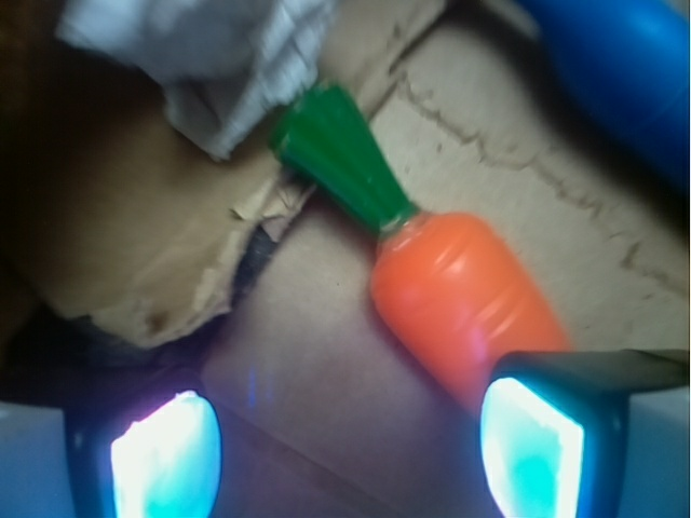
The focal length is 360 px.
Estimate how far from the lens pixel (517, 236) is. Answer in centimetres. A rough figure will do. 9 centimetres
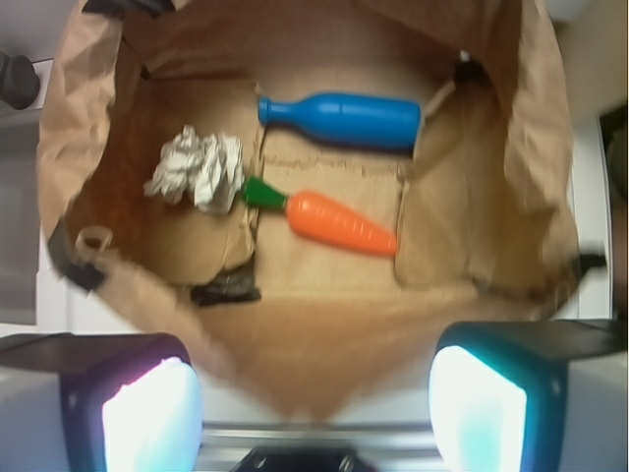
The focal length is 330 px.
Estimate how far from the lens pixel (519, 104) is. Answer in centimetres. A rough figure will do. 14 centimetres
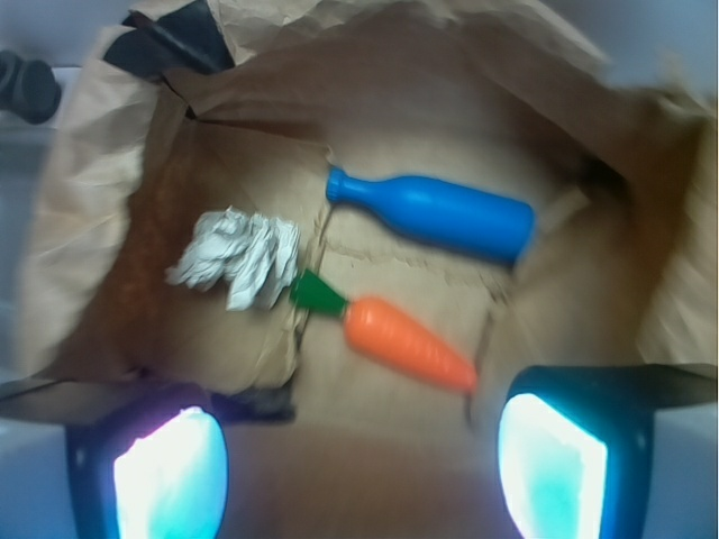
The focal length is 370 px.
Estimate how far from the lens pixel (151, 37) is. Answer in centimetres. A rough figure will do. 11 centimetres
